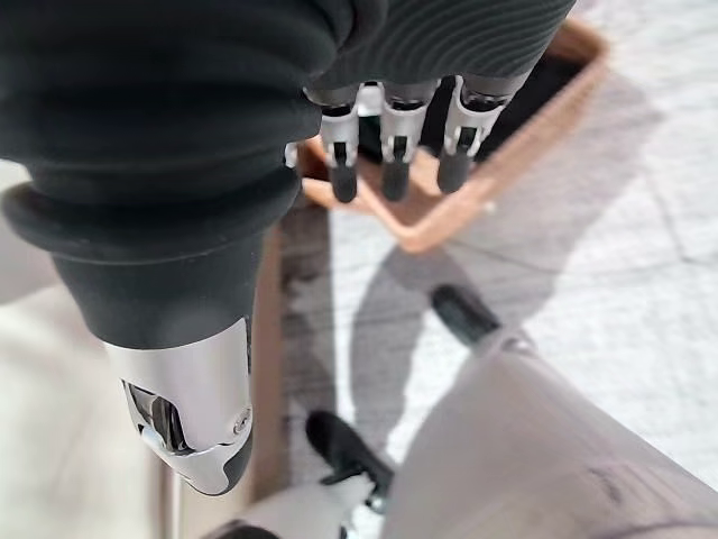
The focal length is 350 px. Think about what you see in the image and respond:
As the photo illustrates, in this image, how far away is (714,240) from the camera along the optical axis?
0.516 meters

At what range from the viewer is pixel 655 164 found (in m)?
0.555

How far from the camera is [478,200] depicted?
516mm

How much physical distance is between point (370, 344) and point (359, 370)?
50 millimetres

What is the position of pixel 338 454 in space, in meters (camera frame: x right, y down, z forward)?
(-0.007, 0.290, 0.614)

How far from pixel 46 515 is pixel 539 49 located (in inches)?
18.77

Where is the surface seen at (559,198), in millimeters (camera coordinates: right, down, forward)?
(354, -145, 579)

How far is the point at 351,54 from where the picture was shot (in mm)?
81

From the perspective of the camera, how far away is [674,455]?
1.596 feet

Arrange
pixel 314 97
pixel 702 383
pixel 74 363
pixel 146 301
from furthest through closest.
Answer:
1. pixel 702 383
2. pixel 74 363
3. pixel 314 97
4. pixel 146 301

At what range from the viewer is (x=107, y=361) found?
1.218ft

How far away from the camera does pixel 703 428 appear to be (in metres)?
0.482

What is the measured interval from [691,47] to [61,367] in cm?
99.7

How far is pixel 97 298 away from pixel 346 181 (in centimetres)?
13.6

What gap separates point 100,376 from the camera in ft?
1.196

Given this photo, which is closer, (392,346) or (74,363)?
(74,363)

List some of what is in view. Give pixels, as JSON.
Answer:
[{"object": "basket", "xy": [456, 218]}]
